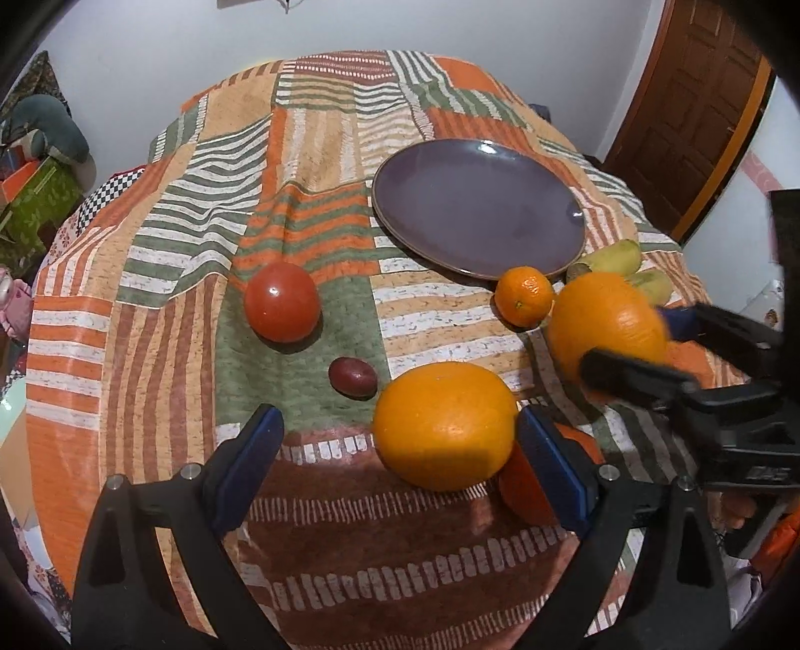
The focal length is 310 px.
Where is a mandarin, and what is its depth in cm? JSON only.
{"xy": [523, 303], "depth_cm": 17.0}
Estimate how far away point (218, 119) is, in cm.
31.9
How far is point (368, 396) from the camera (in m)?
0.161
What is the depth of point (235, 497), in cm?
6.4
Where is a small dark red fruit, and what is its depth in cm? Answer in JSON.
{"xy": [353, 378], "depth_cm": 15.6}
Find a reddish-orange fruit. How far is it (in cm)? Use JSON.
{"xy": [525, 490], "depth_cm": 10.5}
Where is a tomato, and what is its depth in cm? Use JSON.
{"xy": [283, 303], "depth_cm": 15.9}
